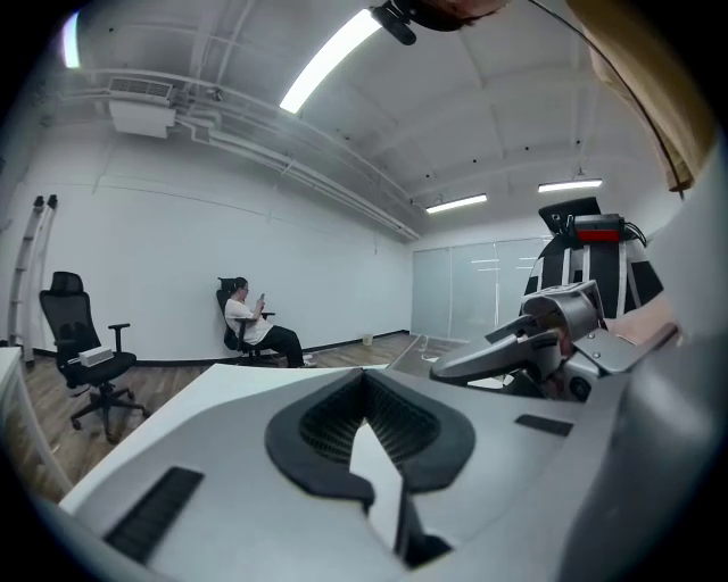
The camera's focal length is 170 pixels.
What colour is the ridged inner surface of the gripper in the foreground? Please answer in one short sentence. The ridged inner surface is black.
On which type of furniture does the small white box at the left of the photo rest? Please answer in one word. Chair
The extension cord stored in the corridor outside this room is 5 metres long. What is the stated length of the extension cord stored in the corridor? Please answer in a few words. 5 metres
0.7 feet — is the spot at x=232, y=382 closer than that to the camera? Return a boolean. false
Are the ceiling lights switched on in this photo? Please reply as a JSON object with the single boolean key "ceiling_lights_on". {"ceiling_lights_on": true}
